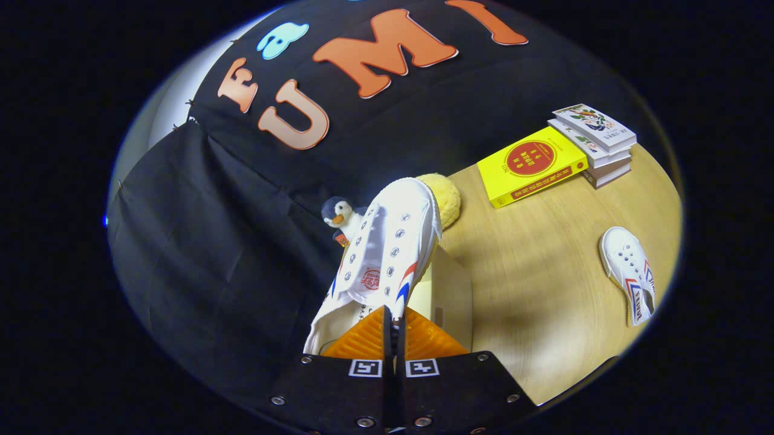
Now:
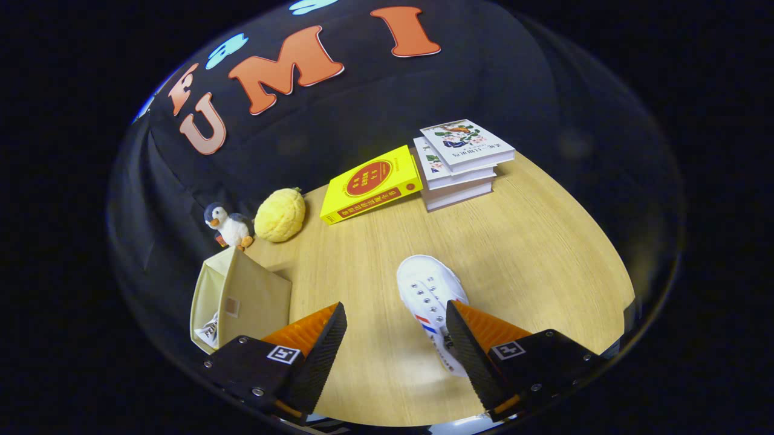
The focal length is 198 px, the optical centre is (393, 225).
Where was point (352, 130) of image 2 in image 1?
[485, 111]
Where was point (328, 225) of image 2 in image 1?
[495, 208]
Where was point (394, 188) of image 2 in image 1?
[568, 167]
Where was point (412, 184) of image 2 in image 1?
[581, 163]
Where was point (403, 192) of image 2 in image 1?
[573, 170]
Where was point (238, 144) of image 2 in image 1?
[345, 134]
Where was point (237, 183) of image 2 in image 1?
[343, 179]
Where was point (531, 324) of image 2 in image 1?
out of view
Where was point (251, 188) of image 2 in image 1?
[367, 180]
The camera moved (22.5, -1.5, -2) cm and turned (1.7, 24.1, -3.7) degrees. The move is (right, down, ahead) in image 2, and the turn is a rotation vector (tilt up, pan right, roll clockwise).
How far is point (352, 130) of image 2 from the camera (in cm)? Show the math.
In image 1: (485, 111)
Lens distortion: too large to triangulate
Depth ≈ 58.0 cm
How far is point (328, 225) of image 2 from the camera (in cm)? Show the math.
In image 1: (495, 208)
Lens distortion: too large to triangulate
Depth ≈ 49.1 cm
